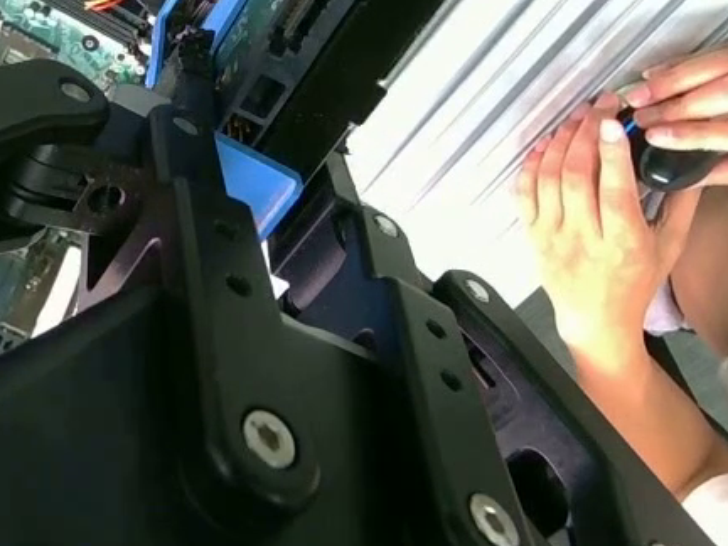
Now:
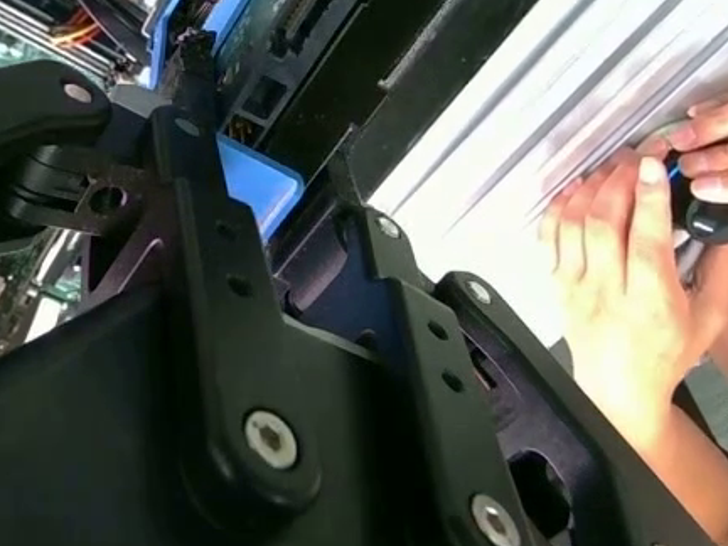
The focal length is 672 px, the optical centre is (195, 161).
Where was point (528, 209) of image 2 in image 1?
[503, 166]
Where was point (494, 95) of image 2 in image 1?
[471, 59]
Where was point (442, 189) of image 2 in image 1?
[427, 146]
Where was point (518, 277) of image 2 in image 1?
[498, 228]
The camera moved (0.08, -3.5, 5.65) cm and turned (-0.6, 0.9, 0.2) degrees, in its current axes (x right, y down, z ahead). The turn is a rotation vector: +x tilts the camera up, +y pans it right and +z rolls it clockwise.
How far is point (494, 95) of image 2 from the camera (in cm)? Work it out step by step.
Match in image 1: (471, 59)
Lens distortion: small
With the camera's turn undone = (471, 59) rotated by (0.6, -0.9, -0.2) degrees = (459, 52)
Parallax in y = 52 - 95 = -43 px
Pixels from centre = 52 - 161 = -109 px
Depth = (focal length * move down - pixels from centre * move ahead) / parallax = (672 * (-3.5) - (-109) * 5.65) / (-43) = (-2352 - (-615.85)) / (-43) = -1736.15 / (-43) = 40.4 cm
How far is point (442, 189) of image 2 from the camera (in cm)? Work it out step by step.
Match in image 1: (427, 146)
Lens distortion: small
With the camera's turn undone = (427, 146) rotated by (0.6, -0.9, -0.2) degrees = (415, 138)
Parallax in y = 138 - 189 = -51 px
Pixels from centre = 138 - 161 = -23 px
Depth = (focal length * move down - pixels from centre * move ahead) / parallax = (672 * (-3.5) - (-23) * 5.65) / (-51) = (-2352 - (-129.95)) / (-51) = -2222.05 / (-51) = 43.6 cm
